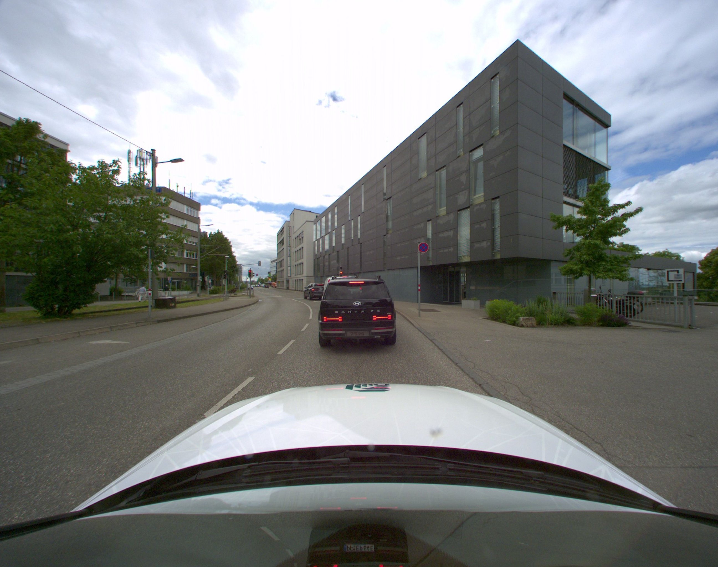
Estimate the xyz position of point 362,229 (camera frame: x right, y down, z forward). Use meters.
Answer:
(-0.13, -5.70, 29.63)

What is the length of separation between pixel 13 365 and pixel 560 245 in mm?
20713

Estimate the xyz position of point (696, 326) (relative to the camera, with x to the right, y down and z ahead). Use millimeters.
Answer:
(12004, 1582, 9699)

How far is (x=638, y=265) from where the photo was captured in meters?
21.3

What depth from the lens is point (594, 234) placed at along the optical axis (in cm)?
987

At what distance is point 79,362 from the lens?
574 centimetres

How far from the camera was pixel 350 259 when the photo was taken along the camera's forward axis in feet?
108

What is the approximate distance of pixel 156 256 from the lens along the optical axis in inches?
521

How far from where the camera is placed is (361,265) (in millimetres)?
30177

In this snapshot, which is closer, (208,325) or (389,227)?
(208,325)

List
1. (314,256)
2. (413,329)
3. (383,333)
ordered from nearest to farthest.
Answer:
(383,333) → (413,329) → (314,256)

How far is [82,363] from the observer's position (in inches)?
226

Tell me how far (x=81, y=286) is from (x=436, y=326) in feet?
48.3

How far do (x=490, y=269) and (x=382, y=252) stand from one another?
10.1 m

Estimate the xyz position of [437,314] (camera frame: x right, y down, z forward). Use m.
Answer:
(3.28, 1.44, 11.99)

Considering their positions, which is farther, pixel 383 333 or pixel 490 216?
pixel 490 216

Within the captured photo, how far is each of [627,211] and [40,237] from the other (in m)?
20.0

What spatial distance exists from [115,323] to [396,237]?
18605mm

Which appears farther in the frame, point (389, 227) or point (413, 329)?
point (389, 227)

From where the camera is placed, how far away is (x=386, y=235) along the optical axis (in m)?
25.2

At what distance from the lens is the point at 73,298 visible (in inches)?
433

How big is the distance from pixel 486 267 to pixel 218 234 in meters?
55.3

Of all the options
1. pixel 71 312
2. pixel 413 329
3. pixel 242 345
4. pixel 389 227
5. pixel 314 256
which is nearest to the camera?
pixel 242 345
